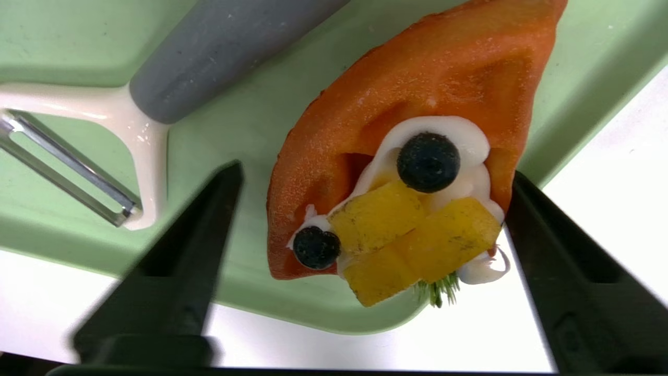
Query: Measure how far the orange-crusted tart wedge at (417,94) and the grey-handled peeler at (208,57) are from each other. (in centimeters) Return JSON.
Result: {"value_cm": 5.5}
Query: i need the depth for the grey-handled peeler at (208,57)
(in centimeters) Return JSON.
Result: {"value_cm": 8.9}
Query: From the surface at (534,241), how far is the surface at (576,311), in centimeters? Return JSON.
Result: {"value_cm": 2.1}
